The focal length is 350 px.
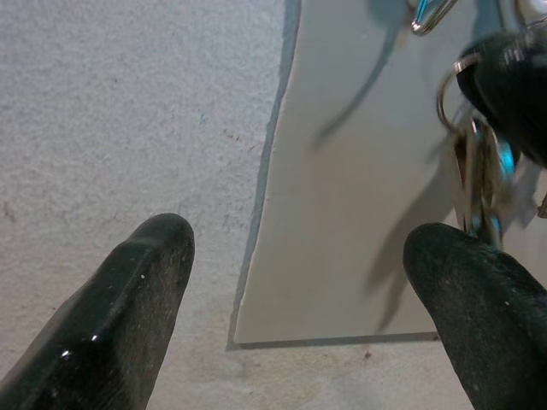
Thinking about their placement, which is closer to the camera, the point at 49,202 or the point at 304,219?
the point at 49,202

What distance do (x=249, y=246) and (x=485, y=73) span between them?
0.121 m

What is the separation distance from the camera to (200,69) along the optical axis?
138mm

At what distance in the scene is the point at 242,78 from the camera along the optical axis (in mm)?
143

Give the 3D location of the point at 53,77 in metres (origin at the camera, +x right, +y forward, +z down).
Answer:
(-0.080, 0.125, -0.045)

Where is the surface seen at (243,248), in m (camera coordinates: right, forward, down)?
(-0.017, 0.171, 0.022)

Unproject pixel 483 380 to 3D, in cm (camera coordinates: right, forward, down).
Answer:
(4.1, 6.9, 3.6)

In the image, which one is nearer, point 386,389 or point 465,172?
point 465,172

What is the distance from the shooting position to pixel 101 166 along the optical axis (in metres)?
0.140

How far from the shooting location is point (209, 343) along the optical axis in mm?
188

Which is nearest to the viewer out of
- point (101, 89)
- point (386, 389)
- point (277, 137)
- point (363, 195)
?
point (101, 89)

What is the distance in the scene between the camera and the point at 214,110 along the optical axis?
145 mm

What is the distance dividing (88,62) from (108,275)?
3.73 inches

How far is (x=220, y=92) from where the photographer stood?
14.3cm

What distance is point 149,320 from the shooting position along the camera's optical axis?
0.232 ft

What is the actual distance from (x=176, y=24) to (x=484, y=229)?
0.403 feet

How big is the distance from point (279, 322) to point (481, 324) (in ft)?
0.458

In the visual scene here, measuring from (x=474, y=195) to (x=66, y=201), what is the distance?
0.147 meters

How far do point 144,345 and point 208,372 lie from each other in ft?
0.472

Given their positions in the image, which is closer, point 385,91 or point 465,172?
point 465,172

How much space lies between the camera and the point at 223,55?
138 millimetres

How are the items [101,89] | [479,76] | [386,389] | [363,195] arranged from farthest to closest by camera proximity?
1. [386,389]
2. [363,195]
3. [101,89]
4. [479,76]

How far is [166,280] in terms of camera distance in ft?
0.262
